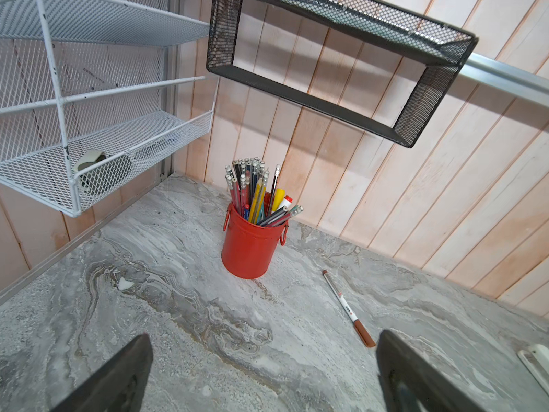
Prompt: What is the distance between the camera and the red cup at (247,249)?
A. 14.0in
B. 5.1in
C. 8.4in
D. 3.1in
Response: A.

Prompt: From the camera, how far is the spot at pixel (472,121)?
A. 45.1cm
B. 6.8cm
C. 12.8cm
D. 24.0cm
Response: A.

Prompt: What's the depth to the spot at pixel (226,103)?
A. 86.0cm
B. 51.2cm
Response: B.

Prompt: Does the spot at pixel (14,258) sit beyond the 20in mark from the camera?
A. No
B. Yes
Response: A.

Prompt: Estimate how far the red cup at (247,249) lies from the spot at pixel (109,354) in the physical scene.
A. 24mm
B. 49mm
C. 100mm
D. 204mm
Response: D.

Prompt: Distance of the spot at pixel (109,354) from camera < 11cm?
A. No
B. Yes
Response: A.

